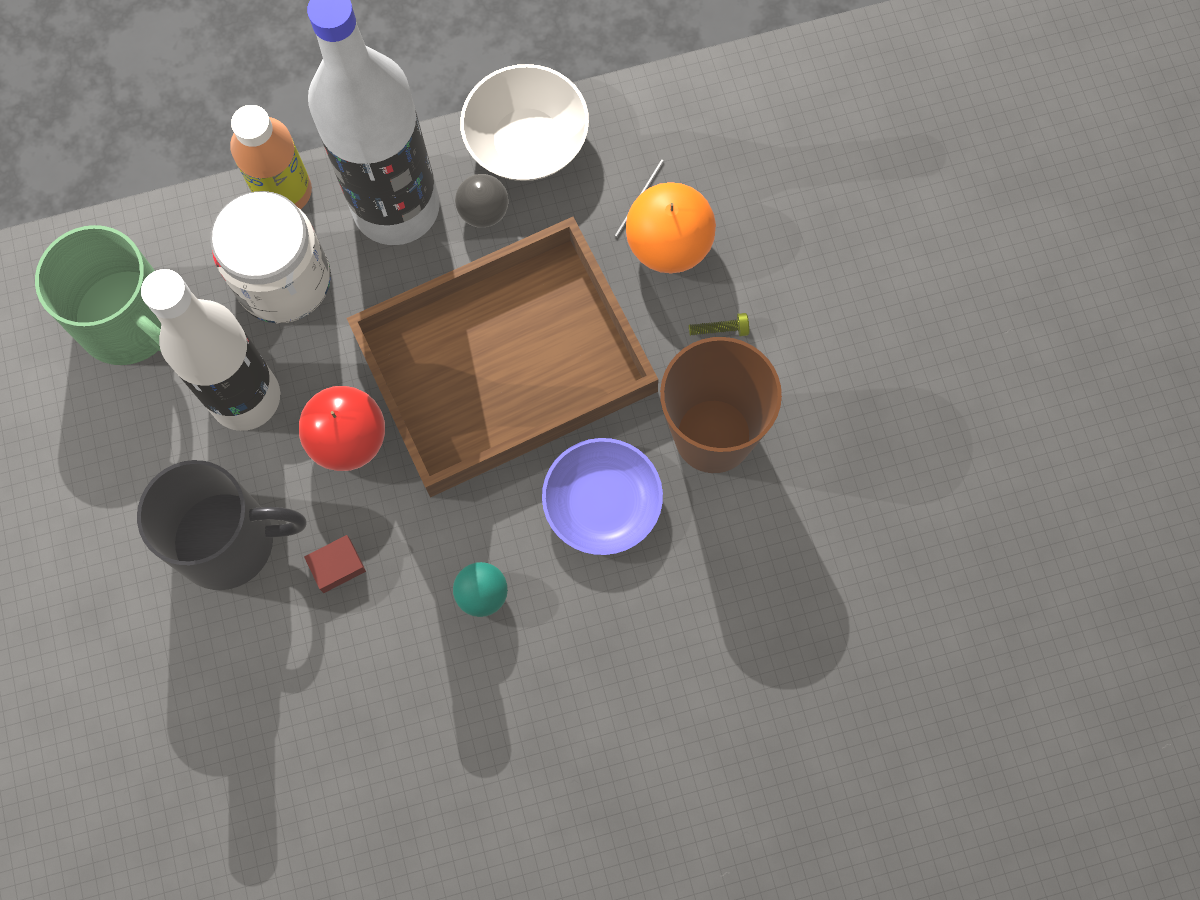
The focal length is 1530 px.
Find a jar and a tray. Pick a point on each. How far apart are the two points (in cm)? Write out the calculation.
Jar: at (270, 257), depth ≈ 120.2 cm
Tray: at (503, 356), depth ≈ 127.3 cm
Difference across the image ≈ 19.3 cm
Depth difference = 127.3 - 120.2 = 7.1 cm
Straight-line distance = √(difference across the image² + depth difference²) = √(19.3² + 7.1²) = 20.6 cm
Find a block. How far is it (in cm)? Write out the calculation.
Location: (335, 564)
Edges: (313, 574), (356, 553)
Span in pixels = √((356 - 313)² + (574 - 553)²) = 48 px
Real span ≈ 3.8 cm
Distance from the camera = focal length × real span / span in pixels = 1530 × 3.8 / 48 = 121.1 cm
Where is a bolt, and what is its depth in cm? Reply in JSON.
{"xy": [723, 326], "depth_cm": 126.6}
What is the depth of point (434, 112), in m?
2.35
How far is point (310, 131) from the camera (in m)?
2.34
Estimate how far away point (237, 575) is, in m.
1.20
